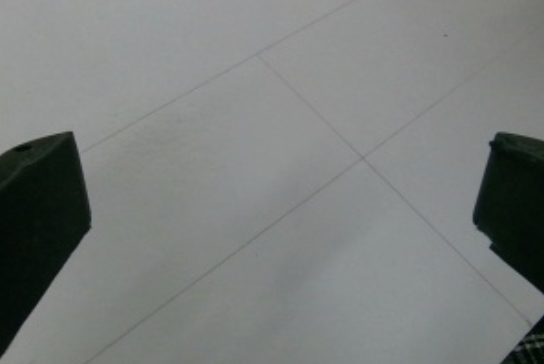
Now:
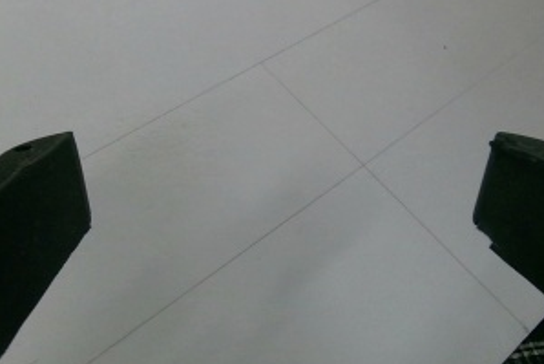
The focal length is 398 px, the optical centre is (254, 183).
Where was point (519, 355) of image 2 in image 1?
[521, 348]
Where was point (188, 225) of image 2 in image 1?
[186, 222]
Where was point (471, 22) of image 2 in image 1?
[472, 9]
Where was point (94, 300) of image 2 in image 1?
[91, 300]
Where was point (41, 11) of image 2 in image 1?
[32, 5]
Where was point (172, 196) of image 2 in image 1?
[169, 193]
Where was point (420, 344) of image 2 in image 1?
[422, 339]
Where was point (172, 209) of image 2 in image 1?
[169, 206]
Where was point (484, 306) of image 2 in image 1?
[486, 299]
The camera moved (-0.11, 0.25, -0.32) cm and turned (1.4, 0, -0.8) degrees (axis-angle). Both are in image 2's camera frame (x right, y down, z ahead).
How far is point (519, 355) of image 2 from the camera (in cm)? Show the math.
Match in image 1: (521, 348)
Lens distortion: small
Corrected for the turn = (521, 348) rotated by (-1.4, 0, 0.8) degrees = (521, 363)
Shift in y = 363 - 355 = 8 px, too small to triangulate
Depth ≈ 17.3 cm
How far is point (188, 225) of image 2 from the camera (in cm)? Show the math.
Match in image 1: (186, 222)
Lens distortion: small
Corrected for the turn = (186, 222) rotated by (-1.4, 0, 0.8) degrees = (185, 231)
Shift in y = 231 - 225 = 6 px, too small to triangulate
Depth ≈ 19.8 cm
